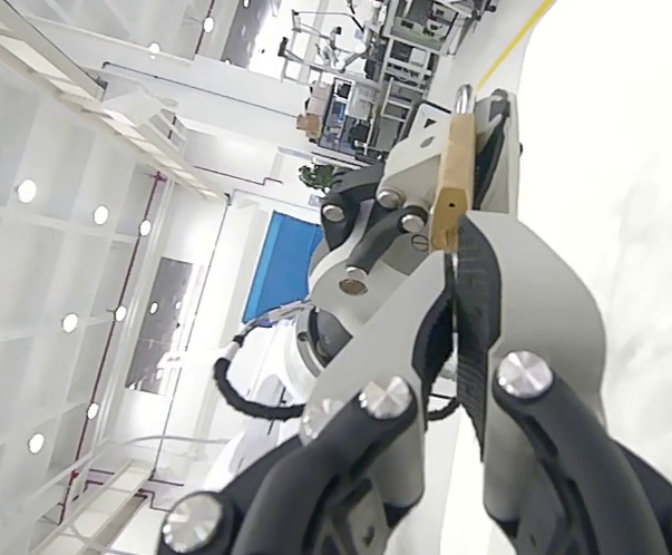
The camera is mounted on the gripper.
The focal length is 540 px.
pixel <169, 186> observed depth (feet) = 22.0
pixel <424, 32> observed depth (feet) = 15.6
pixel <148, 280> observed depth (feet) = 21.9
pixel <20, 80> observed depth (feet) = 15.2
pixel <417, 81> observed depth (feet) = 17.8
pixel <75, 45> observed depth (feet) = 15.5
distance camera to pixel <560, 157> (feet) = 1.4
